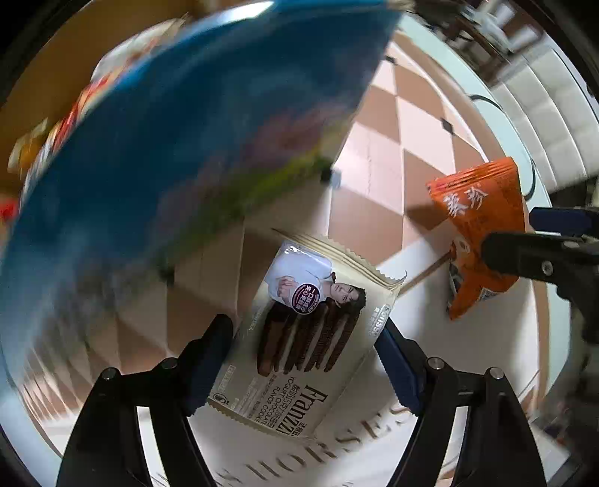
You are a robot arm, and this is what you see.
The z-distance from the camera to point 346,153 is 13.8 cm.
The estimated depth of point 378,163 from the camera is 13.8 cm.
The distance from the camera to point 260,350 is 8.9 cm.
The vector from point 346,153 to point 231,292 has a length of 11.2 cm.
